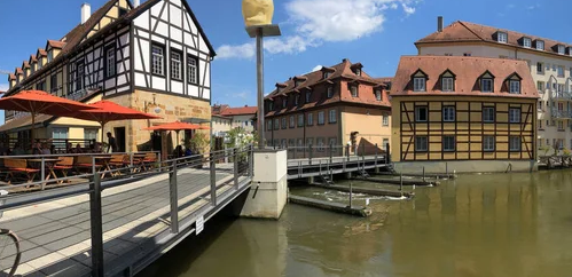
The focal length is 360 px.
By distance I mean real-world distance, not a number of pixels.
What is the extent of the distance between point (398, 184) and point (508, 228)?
34.2ft

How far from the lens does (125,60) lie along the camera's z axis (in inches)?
682

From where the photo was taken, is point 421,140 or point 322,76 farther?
point 322,76

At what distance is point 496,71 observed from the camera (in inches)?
1188

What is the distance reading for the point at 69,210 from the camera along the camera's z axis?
21.2 ft

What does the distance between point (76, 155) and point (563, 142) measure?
49.1 m

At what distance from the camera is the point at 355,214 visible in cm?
1234

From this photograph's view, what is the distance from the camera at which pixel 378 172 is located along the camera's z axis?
27.1 meters

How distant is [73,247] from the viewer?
15.7 ft

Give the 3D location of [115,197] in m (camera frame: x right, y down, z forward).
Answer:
(-3.55, 1.23, 7.53)

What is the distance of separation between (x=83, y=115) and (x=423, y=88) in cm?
2477

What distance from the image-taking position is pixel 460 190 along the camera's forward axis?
61.7 ft

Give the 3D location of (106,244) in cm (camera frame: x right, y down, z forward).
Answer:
(-246, 145, 498)

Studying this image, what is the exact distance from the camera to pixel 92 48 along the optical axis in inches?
771

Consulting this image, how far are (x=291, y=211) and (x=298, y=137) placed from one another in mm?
25767

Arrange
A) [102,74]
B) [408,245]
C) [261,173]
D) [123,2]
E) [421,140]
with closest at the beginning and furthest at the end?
[408,245], [261,173], [102,74], [123,2], [421,140]

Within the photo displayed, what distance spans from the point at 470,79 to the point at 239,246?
2751cm

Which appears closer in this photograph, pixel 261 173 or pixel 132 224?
pixel 132 224

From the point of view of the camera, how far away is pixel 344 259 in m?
7.99

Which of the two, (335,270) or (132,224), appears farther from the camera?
(335,270)

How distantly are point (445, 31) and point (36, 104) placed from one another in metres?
39.9

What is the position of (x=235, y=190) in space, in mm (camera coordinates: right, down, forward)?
(-1307, 1354, 9360)

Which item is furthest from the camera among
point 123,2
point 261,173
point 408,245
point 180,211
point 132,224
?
point 123,2
